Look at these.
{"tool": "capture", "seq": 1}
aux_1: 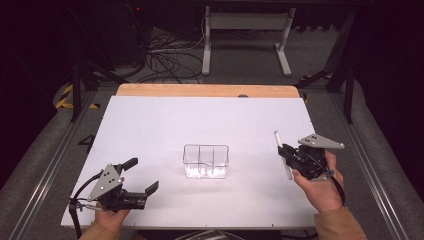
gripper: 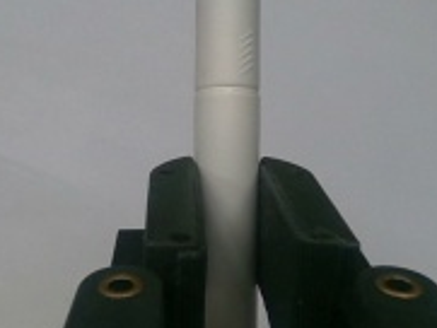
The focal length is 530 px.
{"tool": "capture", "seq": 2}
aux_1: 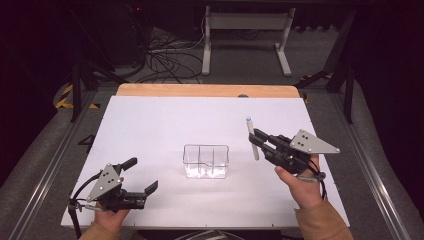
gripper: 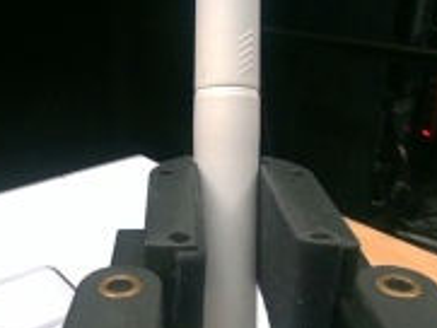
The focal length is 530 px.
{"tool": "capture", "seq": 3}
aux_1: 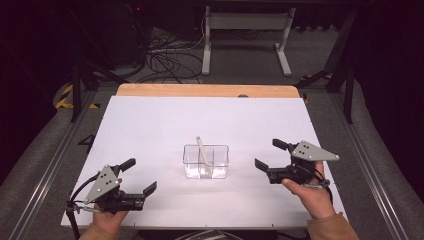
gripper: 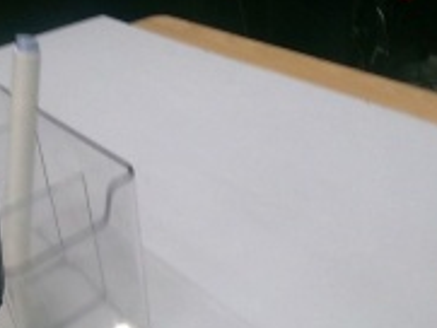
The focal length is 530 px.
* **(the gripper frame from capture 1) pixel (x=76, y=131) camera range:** 11.4 in
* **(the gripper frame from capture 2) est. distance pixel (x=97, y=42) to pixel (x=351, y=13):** 31.3 in
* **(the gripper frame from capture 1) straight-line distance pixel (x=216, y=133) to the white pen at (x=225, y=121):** 0.1 in
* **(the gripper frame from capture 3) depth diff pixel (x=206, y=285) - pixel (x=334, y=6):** -57.8 in
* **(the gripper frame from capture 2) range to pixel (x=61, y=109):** 51.5 in
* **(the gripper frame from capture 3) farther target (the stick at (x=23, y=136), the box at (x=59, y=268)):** the stick
